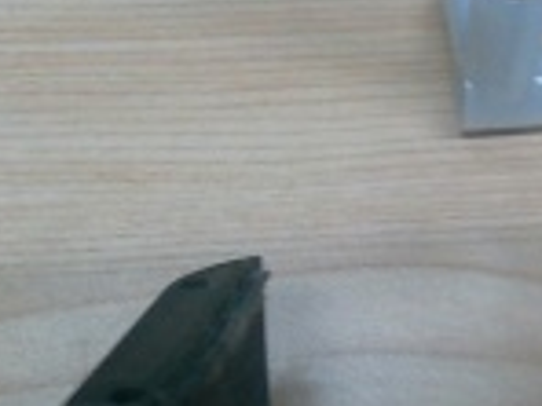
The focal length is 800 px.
Give the 3D distance separating the rack located at (510, 60) and the spot at (97, 301).
[A] 0.067 m
[B] 0.048 m
[C] 0.096 m
[D] 0.034 m
Answer: A
Verify: the spot at (243, 20) has smaller depth from the camera than the rack located at (510, 60).
[A] No
[B] Yes
Answer: A
Compare the depth of the spot at (130, 23) and the spot at (324, 320). Which is farther?
[A] the spot at (130, 23)
[B] the spot at (324, 320)
Answer: A
Guess how far the spot at (184, 115) is from the lens.
[A] 0.134 m
[B] 0.028 m
[C] 0.080 m
[D] 0.047 m
Answer: A
Determine the distance from the spot at (324, 320) to the spot at (184, 115).
[A] 0.080 m
[B] 0.044 m
[C] 0.147 m
[D] 0.024 m
Answer: B
What's the range from the camera to the spot at (97, 301)?
[A] 0.117 m
[B] 0.232 m
[C] 0.059 m
Answer: A
Guess how far the spot at (75, 155) is from the lens.
[A] 0.133 m
[B] 0.073 m
[C] 0.443 m
[D] 0.243 m
Answer: A
